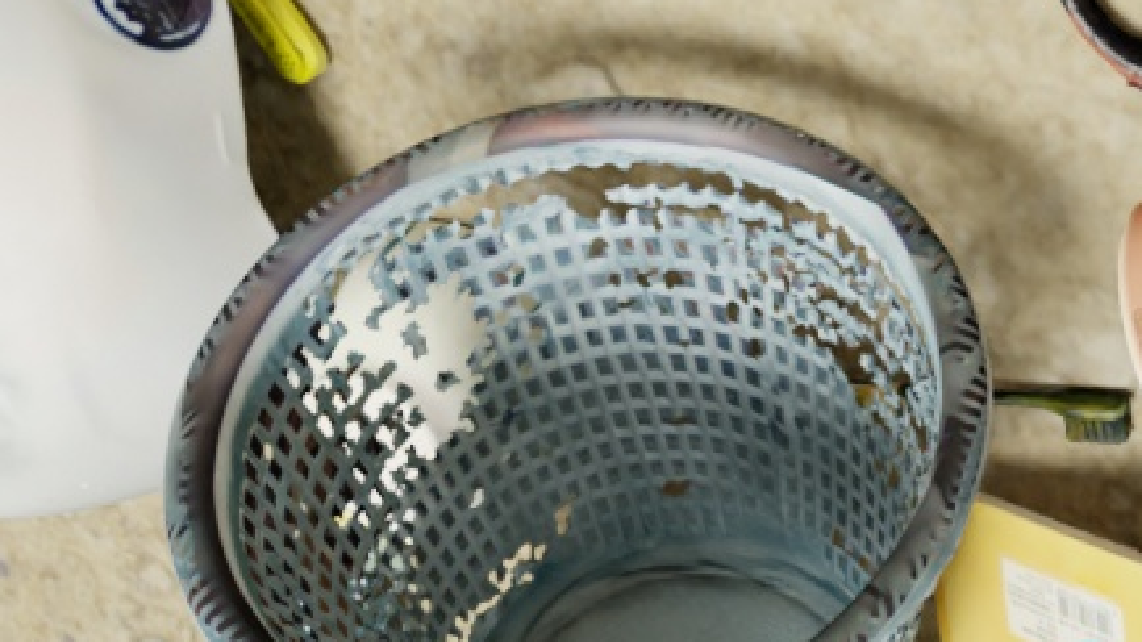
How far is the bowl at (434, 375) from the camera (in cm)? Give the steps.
Edges: (382, 244), (382, 481)
Actual size ≈ 8.1 cm
Size in pixels = 481 − 244 = 237 px
Focal length ≈ 2410 px
Depth = focal length × actual size ÷ size in pixels = 2410 × 8.1 ÷ 237 = 82.4 cm
